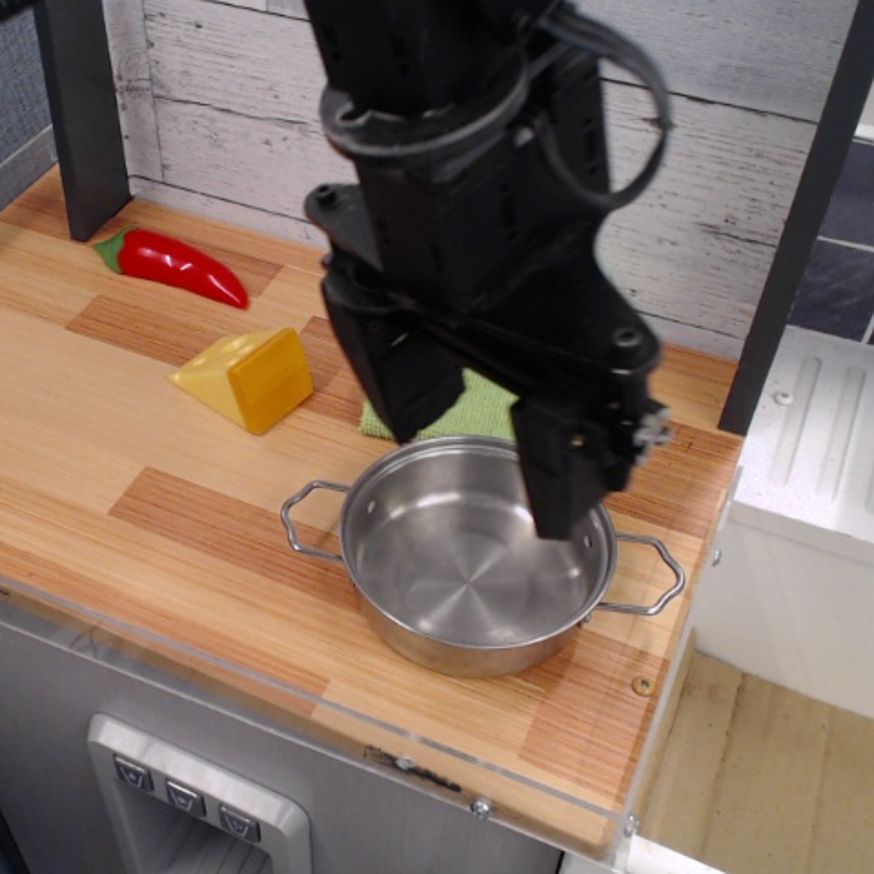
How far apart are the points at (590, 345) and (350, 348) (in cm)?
8.0
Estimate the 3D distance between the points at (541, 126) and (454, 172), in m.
0.024
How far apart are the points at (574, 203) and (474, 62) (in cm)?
4.9
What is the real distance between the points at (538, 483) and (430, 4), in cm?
11.0
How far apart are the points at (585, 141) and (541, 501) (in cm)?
8.0
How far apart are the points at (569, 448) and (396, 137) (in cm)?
7.4
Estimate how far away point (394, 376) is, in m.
0.287
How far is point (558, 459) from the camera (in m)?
0.233
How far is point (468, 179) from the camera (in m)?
0.210
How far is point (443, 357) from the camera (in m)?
0.296
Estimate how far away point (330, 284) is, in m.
0.273
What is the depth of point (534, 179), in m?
0.222
